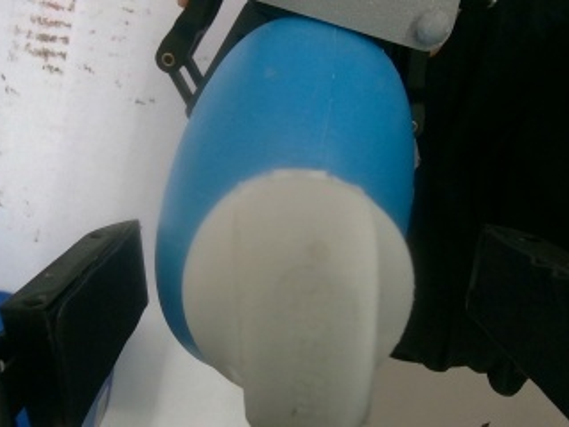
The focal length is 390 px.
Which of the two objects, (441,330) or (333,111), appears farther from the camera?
(441,330)

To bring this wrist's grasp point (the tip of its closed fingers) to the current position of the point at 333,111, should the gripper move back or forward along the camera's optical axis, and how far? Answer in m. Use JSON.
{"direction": "back", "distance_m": 0.047}

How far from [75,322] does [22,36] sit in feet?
0.976

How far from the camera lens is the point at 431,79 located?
417 millimetres

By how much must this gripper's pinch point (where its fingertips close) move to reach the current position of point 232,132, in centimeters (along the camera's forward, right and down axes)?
(-4.0, -1.5, -2.3)

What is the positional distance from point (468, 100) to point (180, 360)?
38.8 centimetres

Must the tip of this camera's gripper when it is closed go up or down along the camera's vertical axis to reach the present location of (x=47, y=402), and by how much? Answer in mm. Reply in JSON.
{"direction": "down", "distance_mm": 32}

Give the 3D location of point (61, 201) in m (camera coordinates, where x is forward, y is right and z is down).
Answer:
(0.307, -0.183, -0.010)

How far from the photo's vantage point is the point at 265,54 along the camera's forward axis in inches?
3.47

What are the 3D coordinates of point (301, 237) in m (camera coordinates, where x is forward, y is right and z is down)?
(0.053, 0.002, 0.003)

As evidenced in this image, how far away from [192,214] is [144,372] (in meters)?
0.330

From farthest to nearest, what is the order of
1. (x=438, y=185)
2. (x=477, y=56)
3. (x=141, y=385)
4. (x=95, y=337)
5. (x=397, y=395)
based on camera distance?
1. (x=397, y=395)
2. (x=438, y=185)
3. (x=477, y=56)
4. (x=141, y=385)
5. (x=95, y=337)

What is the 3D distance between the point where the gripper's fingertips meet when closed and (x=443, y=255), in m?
0.371

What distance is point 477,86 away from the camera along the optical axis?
0.405 meters

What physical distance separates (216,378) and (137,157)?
0.691ft

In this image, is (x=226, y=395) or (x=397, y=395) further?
(x=397, y=395)

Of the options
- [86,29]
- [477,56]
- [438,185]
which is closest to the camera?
[86,29]

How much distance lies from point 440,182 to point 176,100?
0.981ft

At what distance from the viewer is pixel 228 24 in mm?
293

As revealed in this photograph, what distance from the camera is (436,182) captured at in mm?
444

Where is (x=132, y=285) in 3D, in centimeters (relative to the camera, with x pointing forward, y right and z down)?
(10.9, -4.4, 2.1)

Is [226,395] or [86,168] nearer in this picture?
[86,168]

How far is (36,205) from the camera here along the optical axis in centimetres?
30.6

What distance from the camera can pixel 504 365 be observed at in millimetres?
456

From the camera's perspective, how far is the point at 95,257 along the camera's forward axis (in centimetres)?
9.1

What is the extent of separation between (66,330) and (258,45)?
0.075 m

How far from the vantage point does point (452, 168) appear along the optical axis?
0.434 metres
